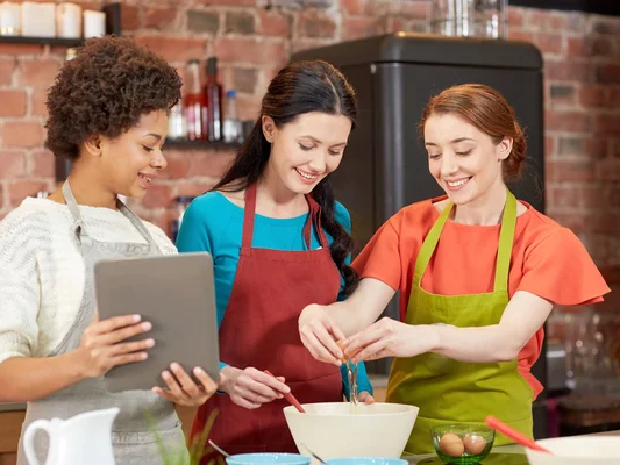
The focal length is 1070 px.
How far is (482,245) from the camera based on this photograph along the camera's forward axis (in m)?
2.14

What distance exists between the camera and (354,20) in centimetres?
405

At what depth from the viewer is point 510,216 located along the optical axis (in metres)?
2.14

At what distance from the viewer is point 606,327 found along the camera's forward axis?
4.55 m

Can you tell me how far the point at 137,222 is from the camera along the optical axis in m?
1.92

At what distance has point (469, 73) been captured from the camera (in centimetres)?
346

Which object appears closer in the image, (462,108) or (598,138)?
(462,108)

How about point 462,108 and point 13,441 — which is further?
point 13,441

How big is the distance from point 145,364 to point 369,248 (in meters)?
0.80

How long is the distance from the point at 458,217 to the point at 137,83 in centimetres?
75

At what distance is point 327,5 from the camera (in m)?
4.01

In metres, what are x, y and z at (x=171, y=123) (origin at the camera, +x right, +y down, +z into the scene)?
(-0.47, -0.37, 3.61)

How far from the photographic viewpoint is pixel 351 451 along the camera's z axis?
1612mm

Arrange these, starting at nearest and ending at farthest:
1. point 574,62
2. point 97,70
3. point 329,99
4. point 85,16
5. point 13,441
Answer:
point 97,70 → point 329,99 → point 13,441 → point 85,16 → point 574,62

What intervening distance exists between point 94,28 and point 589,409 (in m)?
2.17

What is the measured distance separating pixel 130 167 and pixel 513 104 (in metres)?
2.01

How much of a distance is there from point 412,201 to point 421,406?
133cm

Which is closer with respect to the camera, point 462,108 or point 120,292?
point 120,292

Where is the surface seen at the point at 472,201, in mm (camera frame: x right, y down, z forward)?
(331, -63, 2176)

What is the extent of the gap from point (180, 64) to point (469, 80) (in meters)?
1.01

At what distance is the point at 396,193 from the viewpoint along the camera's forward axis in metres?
3.33

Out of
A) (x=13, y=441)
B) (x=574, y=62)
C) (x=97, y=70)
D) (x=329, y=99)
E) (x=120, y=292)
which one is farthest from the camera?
(x=574, y=62)

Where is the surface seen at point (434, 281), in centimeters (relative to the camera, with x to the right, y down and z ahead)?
(25, 10, 217)
